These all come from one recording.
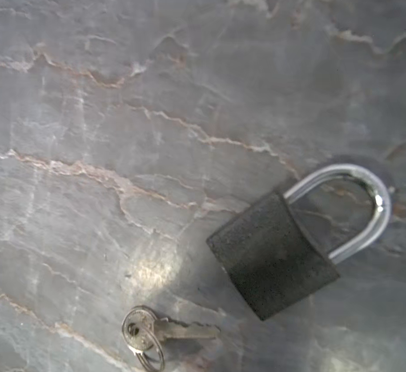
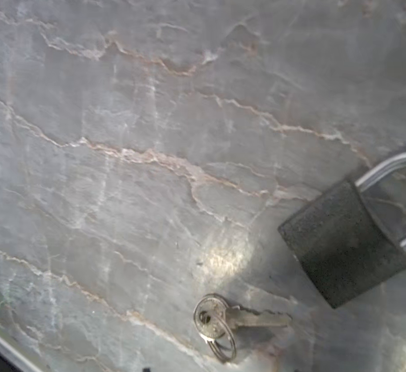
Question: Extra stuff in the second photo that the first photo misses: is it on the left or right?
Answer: left

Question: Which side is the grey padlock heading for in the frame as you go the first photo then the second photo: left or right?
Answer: right

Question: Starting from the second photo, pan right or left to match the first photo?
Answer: right

